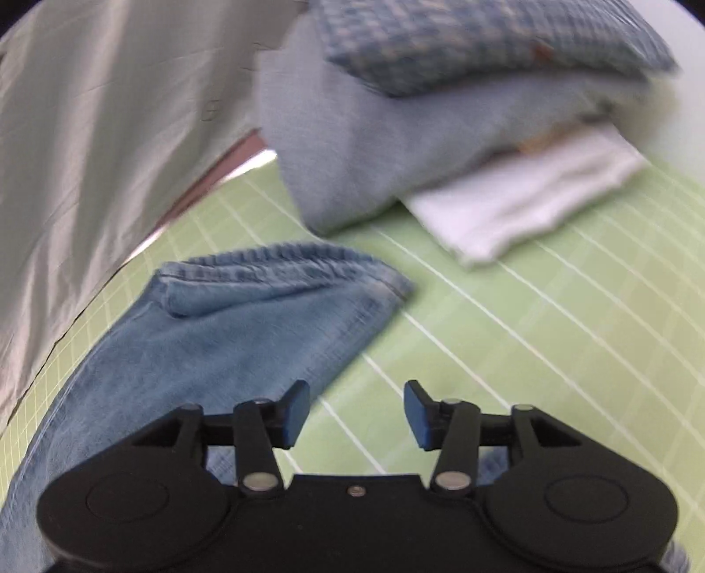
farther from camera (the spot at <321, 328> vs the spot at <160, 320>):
spot at <160, 320>
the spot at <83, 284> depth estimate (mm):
311
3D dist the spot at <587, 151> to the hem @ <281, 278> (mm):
255
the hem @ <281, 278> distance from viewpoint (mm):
231
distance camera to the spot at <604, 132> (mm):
188
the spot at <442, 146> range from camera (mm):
182
